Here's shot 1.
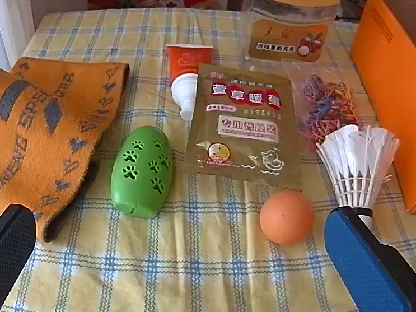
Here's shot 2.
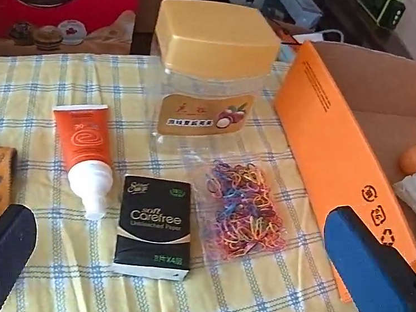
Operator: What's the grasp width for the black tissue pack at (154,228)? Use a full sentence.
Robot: The width across the black tissue pack at (154,228) works out to 0.052 meters.
